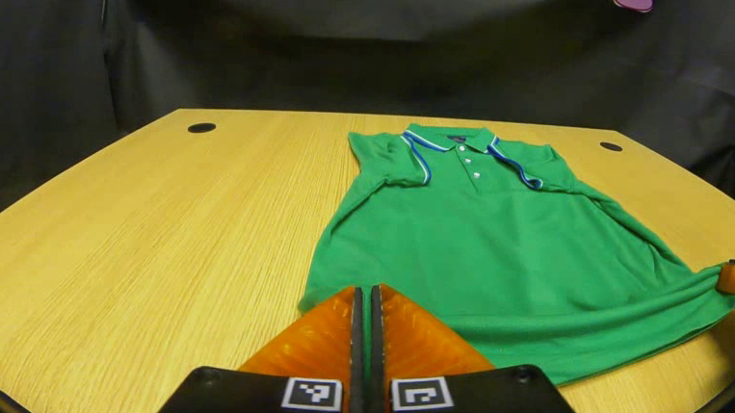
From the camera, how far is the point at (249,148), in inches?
15.9 in

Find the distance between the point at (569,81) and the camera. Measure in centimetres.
53.2 cm

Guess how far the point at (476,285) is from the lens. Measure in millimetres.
218 mm

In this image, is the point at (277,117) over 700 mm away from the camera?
no

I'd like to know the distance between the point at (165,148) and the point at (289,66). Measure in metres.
0.323 m

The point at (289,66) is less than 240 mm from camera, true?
no

